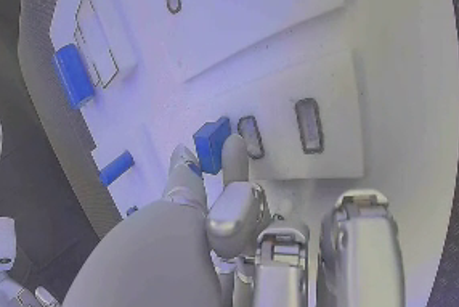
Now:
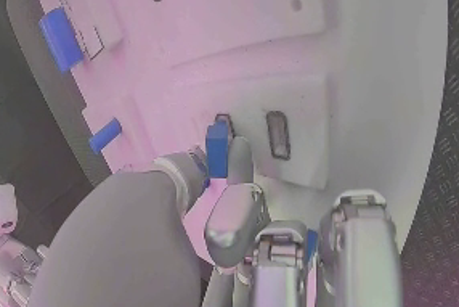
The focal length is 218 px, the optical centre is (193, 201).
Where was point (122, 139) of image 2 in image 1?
[133, 171]
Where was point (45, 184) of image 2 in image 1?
[51, 238]
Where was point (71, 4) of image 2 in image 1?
[85, 34]
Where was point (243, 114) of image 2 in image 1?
[268, 112]
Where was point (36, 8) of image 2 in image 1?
[48, 51]
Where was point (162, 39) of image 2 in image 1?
[180, 50]
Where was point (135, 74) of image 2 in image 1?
[149, 99]
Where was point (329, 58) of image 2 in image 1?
[351, 35]
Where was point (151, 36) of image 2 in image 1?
[168, 51]
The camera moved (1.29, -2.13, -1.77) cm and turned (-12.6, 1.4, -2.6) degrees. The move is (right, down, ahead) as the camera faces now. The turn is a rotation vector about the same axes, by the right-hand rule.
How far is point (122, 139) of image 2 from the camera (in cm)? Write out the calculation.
Match in image 1: (133, 171)
Lens distortion: too large to triangulate
Estimated depth ≈ 24.7 cm
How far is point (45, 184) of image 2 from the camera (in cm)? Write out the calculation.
Match in image 1: (51, 238)
Lens distortion: too large to triangulate
Estimated depth ≈ 96.4 cm
